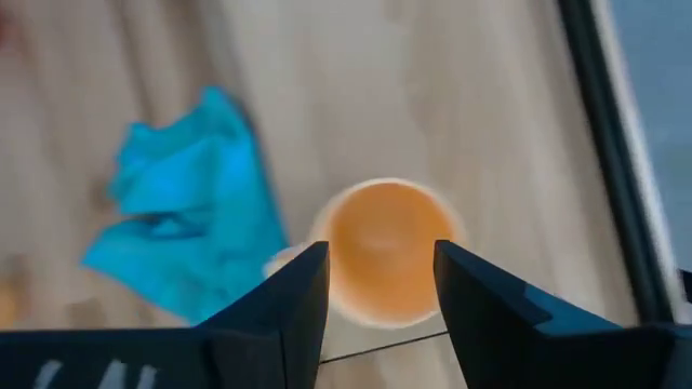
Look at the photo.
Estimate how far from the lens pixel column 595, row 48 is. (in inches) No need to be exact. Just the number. 12
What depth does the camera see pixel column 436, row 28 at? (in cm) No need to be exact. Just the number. 29
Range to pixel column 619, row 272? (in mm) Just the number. 297
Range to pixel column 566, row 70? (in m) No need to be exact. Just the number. 0.29
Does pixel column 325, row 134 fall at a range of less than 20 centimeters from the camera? no
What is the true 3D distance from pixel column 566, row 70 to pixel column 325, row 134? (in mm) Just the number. 209
